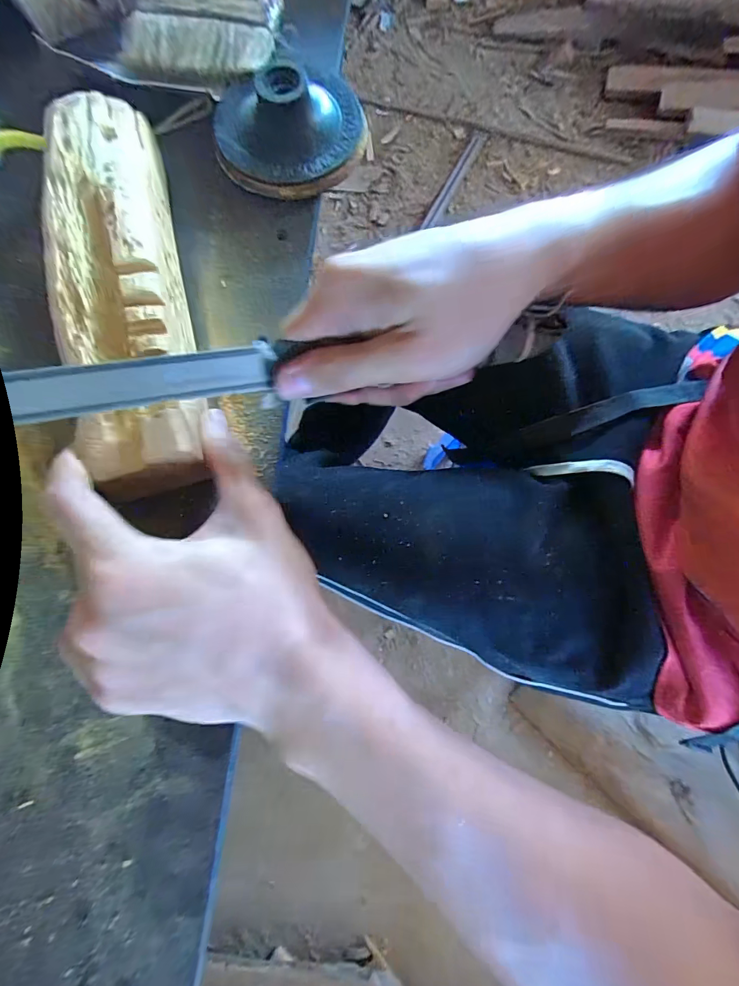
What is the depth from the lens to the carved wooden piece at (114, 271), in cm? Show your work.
Edge pixels: (80, 92), (153, 495)
Actual size parallel to the image plane ≈ 20.3 cm
Size in pixels = √((153 - 80)² + (495 - 92)²) = 410 px
Focal length ≈ 420 px
Depth = focal length × actual size / size in pixels = 420 × 20.3 / 410 = 20.8 cm
